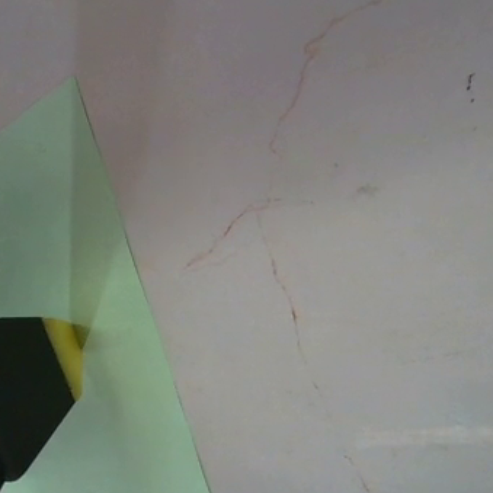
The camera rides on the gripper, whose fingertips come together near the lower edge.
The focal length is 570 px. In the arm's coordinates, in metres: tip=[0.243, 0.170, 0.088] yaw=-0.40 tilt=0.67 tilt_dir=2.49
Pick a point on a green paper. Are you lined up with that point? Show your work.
Green paper: pixel (15, 234)
Going straight down, the gripper lands at: (423, 341)
Gap right in the image ≈ -0.192 m
Gap up in the image ≈ 0.002 m
Image right, in the arm's axes = (cos(yaw), sin(yaw)) = (cos(-0.40), sin(-0.40)) = (0.921, -0.389)
Image up, in the arm's axes = (-sin(yaw), cos(yaw)) = (0.389, 0.921)
Move = gap right * image right + gap up * image up = -0.192 * (0.921, -0.389) + 0.002 * (0.389, 0.921) = (-0.176, 0.077) m
Goal = tip + move = (0.243, 0.170) + (-0.176, 0.077) = (0.067, 0.247) m
Length of the move = sqrt((-0.176)^2 + 0.077^2) = 0.192 m
Lined up (within 0.02 m)? 0.192 >= 0.02, so no
